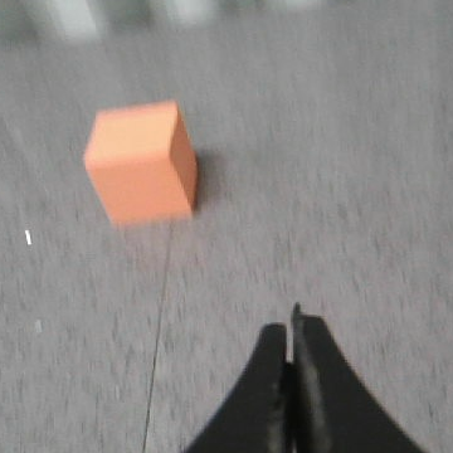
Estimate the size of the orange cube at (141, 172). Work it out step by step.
Physical size ≈ 8.4 cm
Edges: (131, 107), (149, 219)
Apparent size = √((149 − 131)² + (219 − 107)²) = 113 px
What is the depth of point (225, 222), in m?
0.445
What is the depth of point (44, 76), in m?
0.648
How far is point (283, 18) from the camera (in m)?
0.671
